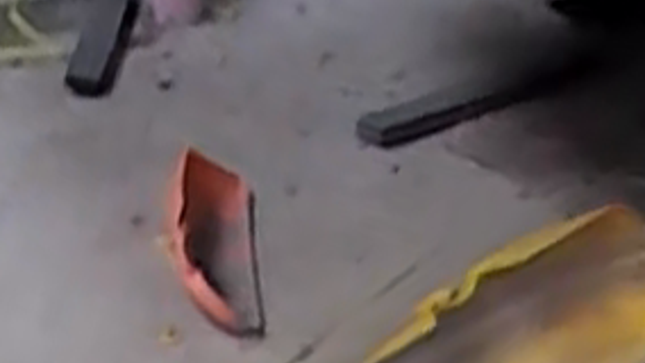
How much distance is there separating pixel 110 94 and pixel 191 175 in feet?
0.804

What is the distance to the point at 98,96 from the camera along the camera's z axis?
1787 millimetres

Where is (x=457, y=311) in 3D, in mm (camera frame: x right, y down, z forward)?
(112, 109, 1241)

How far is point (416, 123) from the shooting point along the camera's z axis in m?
1.586

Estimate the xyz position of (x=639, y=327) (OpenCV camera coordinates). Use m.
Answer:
(0.275, 0.128, 1.314)

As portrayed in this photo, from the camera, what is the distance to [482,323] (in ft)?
4.200

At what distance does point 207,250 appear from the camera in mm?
1488

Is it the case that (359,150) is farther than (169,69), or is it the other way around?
(169,69)

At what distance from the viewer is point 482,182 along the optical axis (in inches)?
65.44

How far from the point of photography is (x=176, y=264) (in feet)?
4.600

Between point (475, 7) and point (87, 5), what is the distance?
1.627 feet

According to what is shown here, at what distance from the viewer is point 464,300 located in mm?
1226

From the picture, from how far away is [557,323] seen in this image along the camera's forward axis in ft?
4.292

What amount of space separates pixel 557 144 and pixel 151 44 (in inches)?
21.07

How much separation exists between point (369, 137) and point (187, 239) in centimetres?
23.7

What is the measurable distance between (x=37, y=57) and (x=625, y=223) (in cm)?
81.4

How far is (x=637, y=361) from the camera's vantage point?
1.323m

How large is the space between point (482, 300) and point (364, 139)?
0.377 meters

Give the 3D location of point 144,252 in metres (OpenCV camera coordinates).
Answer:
(-0.172, 0.069, 1.425)
